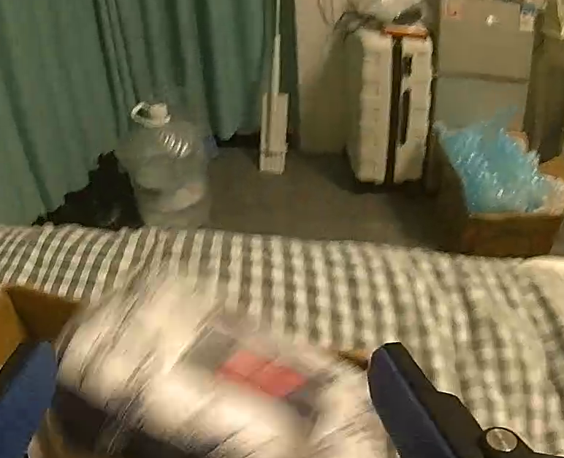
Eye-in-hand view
<question>Where in the image do you see the suitcase, and how far from the camera (in meters)? If it isn't there, say "skip".</question>
<answer>x=390, y=110, 1.5 m</answer>
<question>How far is the spot at pixel x=489, y=71 from where the picture was taken, in meters? A rough figure will do. Answer in a sentence.</question>
<answer>In camera coordinates, the spot at pixel x=489, y=71 has a depth of 1.4 m.</answer>
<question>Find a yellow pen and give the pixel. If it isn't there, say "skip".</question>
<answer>skip</answer>
<question>Which of the spot at pixel x=502, y=170 or the grey checked blanket @ x=215, y=256 is the shorter distance from the camera? Answer in a sentence. If it isn't there, say "skip".</question>
<answer>Of the spot at pixel x=502, y=170 and the grey checked blanket @ x=215, y=256, nearest the camera position is the grey checked blanket @ x=215, y=256.</answer>
